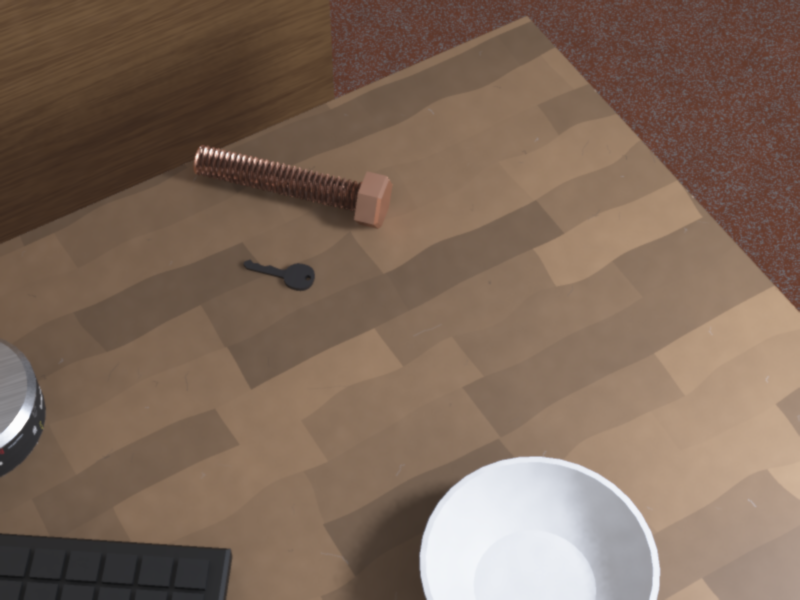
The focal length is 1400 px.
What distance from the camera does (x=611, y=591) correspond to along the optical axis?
731 mm

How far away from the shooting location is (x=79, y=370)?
2.683 ft

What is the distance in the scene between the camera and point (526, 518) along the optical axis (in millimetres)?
756

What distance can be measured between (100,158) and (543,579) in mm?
763

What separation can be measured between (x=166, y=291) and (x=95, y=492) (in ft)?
0.454

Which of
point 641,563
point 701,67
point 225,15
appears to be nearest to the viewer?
point 641,563

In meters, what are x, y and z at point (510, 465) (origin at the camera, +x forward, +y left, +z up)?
(0.746, -0.059, -0.088)

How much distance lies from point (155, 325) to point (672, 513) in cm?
32.0

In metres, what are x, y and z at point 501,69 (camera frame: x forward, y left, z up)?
(0.957, -0.069, 0.158)

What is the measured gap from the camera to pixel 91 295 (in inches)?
33.40

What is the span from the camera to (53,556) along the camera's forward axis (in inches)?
28.84

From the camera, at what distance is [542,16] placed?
2228mm

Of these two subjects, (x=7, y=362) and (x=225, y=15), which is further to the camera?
(x=225, y=15)

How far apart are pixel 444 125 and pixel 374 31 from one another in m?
1.318

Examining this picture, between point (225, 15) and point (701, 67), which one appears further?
point (701, 67)

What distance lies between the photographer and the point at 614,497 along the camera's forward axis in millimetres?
737

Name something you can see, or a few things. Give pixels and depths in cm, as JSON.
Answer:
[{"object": "bolt", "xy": [300, 183], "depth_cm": 87.1}]

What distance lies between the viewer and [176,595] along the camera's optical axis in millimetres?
720
